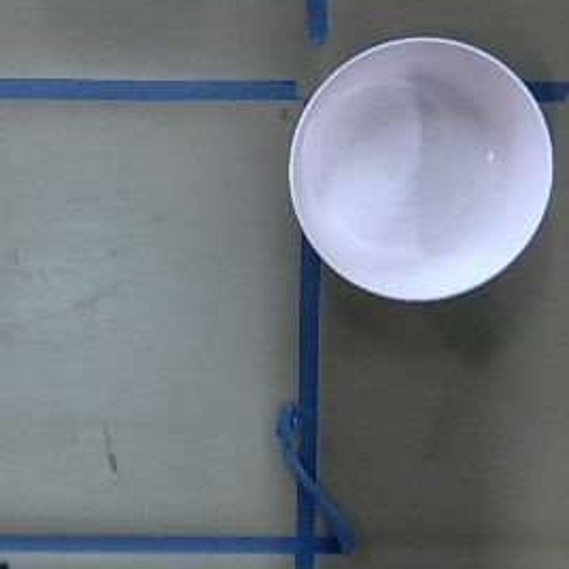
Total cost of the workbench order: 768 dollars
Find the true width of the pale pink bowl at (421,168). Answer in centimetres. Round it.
~12 cm
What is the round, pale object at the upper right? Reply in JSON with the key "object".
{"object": "bowl"}
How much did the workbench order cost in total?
768 dollars
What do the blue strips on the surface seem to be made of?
Adhesive tape
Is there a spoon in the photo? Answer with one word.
No
